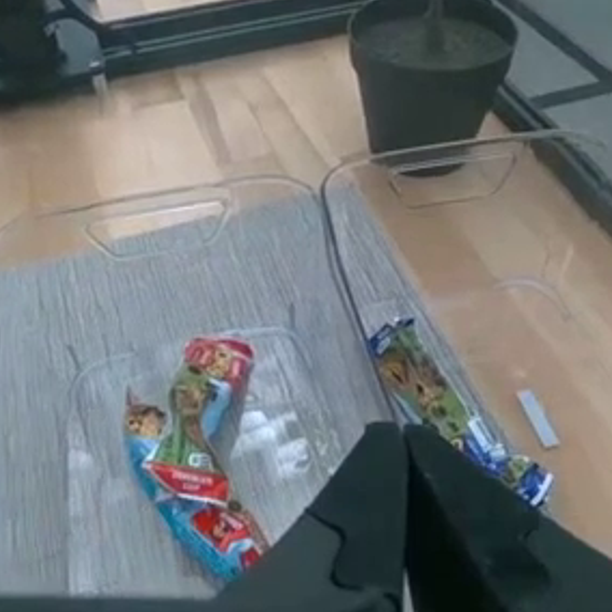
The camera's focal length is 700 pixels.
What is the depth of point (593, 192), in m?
0.513
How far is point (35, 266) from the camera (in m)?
0.486
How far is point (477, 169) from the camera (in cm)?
55.2
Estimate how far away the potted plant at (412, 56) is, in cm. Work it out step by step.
Physical span ≈ 12.1 cm
Endpoints: (355, 65), (517, 40)
Apparent span = √((517 - 355)² + (65 - 40)²) = 164 px
Depth = focal length × physical span / apparent span = 700 × 12.1 / 164 = 51.6 cm
